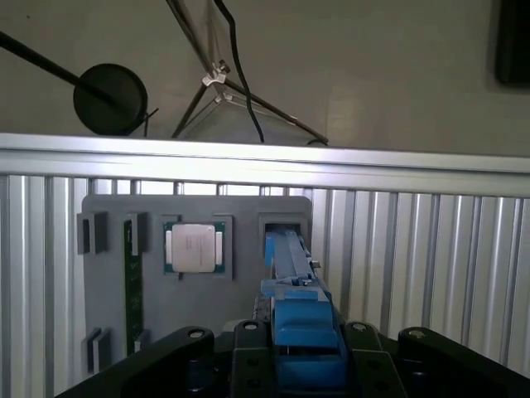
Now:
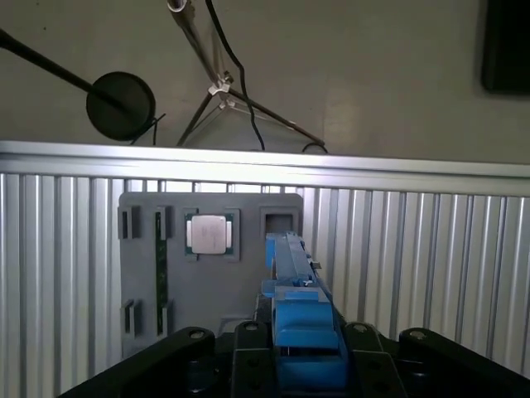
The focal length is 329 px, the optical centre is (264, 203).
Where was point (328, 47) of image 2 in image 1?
[331, 38]
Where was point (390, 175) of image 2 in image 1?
[418, 172]
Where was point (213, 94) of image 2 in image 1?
[207, 86]
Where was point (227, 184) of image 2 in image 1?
[217, 185]
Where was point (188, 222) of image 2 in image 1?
[168, 233]
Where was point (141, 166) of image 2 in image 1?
[109, 162]
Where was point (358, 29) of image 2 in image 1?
[364, 18]
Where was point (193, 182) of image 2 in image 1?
[175, 181]
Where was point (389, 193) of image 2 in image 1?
[417, 195]
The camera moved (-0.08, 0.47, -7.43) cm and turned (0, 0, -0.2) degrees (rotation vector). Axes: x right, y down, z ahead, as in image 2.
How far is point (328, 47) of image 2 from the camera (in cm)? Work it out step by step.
Same point in image 1: (331, 38)
Lens distortion: small
Corrected for the turn = (331, 38) rotated by (0, 0, 0.2) degrees = (332, 38)
Parallax in y = 38 - 47 = -9 px, too small to triangulate
Depth by eye: about 116.8 cm
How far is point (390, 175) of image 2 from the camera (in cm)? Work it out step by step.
Same point in image 1: (418, 172)
Lens distortion: small
Corrected for the turn = (418, 172) rotated by (0, 0, 0.2) degrees = (418, 173)
Parallax in x = 418 - 390 = 28 px
Pixels from centre = 418 - 264 = 154 px
Depth = (focal length * move right - pixels from centre * move ahead) / parallax = (329 * (-0.08) - 154 * (-7.43)) / 28 = (-26.32 - (-1144.22)) / 28 = 1117.9 / 28 = 39.9 cm
